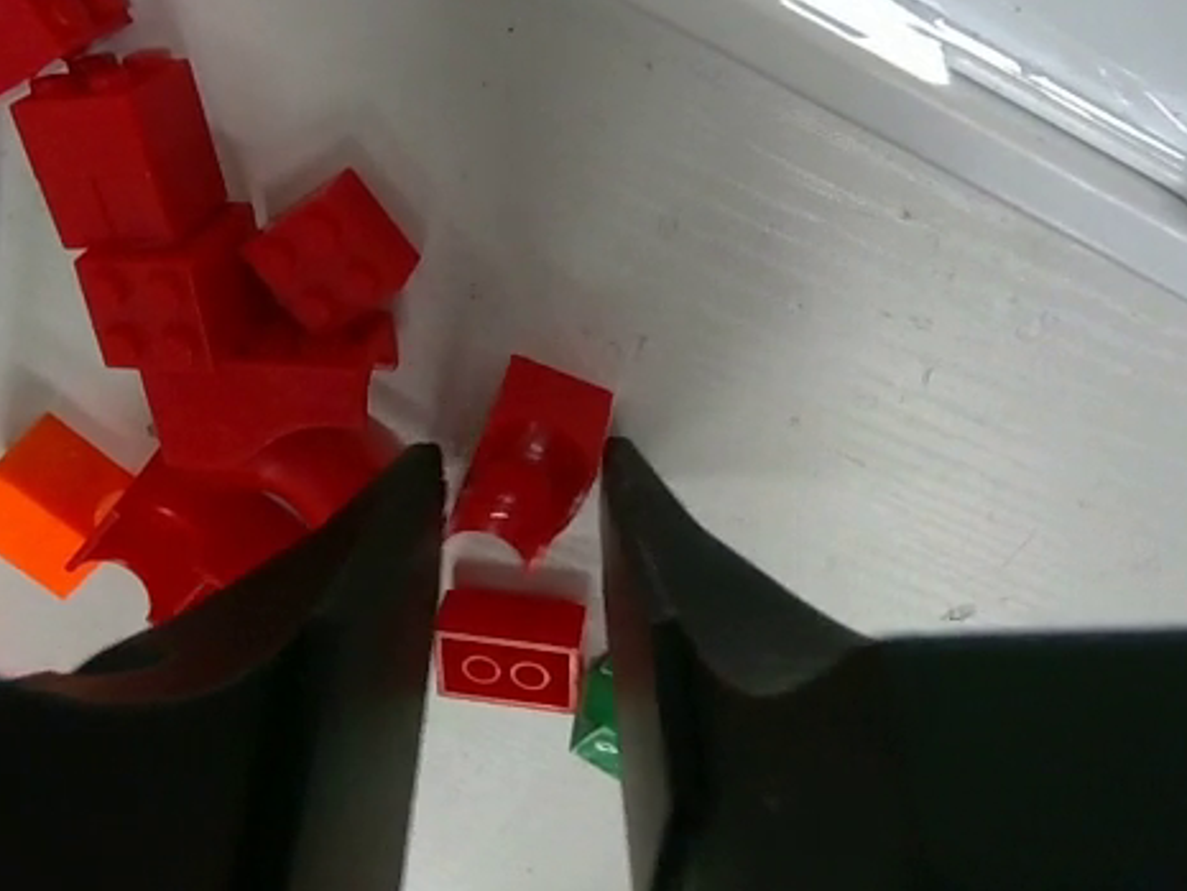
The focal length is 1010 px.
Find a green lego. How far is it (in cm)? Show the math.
Location: (593, 739)
Edge pixels: (594, 665), (594, 764)
Apparent size = 764 - 665 = 99 px
Physical size ≈ 1.6 cm
Distance = focal length · physical size / apparent size = 1010 · 1.6 / 99 = 16.3 cm
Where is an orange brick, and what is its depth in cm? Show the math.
Location: (37, 504)
Edge pixels: (8, 561), (93, 447)
Apparent size = √((93 - 8)² + (561 - 447)²) = 142 px
Physical size ≈ 2.2 cm
Distance = focal length · physical size / apparent size = 1010 · 2.2 / 142 = 15.6 cm
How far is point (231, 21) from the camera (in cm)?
12.6
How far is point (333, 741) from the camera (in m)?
0.07
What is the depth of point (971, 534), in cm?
14.8
